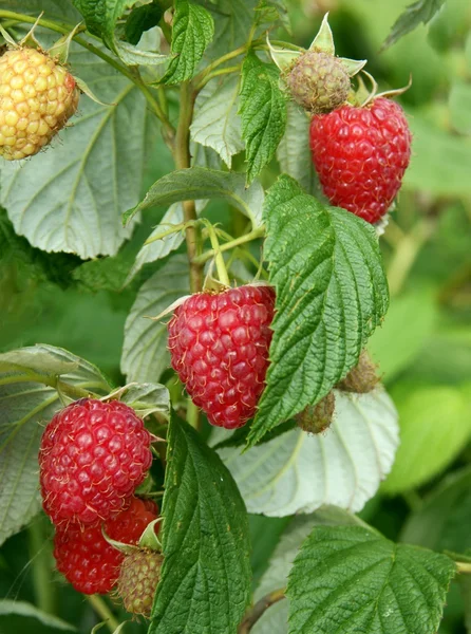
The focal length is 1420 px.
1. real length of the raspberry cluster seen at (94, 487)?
It measures roughly 1.4 inches.
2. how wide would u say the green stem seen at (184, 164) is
Somewhere near 0.1 inches.
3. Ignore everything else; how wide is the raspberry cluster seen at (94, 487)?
Probably around 0.8 inches.
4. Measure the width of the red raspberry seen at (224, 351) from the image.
I'd say 0.7 inches.
